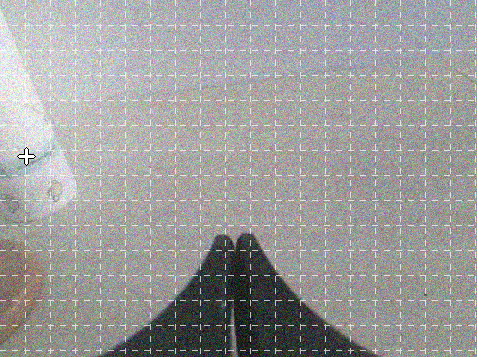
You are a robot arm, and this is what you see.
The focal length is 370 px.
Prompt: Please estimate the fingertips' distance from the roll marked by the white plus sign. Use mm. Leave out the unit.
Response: 344

